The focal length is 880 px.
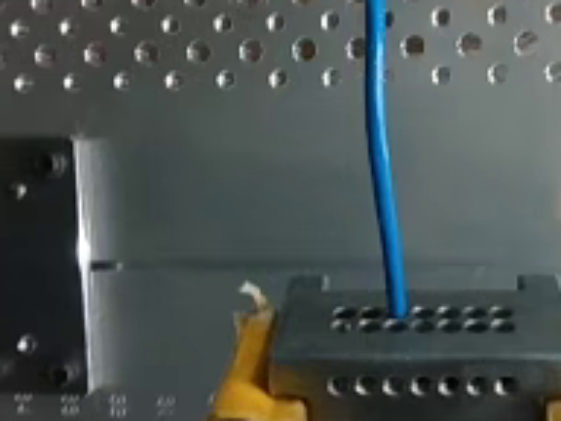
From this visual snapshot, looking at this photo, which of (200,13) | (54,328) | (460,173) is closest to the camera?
(460,173)

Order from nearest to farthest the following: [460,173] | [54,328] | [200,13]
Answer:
[460,173] → [200,13] → [54,328]

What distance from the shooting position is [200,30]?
332mm

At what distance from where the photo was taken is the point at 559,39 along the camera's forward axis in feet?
0.97

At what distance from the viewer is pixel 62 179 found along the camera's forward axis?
1.146 feet

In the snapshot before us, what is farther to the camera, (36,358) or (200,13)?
(36,358)

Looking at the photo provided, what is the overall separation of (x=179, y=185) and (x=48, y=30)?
0.249ft

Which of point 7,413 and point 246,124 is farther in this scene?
point 7,413

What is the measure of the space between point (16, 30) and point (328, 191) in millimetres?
135

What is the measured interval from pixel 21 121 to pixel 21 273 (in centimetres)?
5.9

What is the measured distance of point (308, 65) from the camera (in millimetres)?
322

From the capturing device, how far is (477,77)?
305 millimetres

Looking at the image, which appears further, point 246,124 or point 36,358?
point 36,358

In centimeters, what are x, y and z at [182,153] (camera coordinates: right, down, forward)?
(-3.6, -2.1, 34.0)

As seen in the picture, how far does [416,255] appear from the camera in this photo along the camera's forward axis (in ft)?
1.05

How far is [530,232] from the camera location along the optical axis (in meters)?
0.31

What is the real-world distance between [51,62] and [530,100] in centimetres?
18.2

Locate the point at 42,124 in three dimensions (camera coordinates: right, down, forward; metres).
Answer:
(-0.090, -0.033, 0.354)

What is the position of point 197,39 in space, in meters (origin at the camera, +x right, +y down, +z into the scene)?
(-0.030, -0.063, 0.333)

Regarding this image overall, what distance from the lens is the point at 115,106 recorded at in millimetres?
345

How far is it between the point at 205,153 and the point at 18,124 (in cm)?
7.5

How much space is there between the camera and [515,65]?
301 mm

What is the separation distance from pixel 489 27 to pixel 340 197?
8.1cm
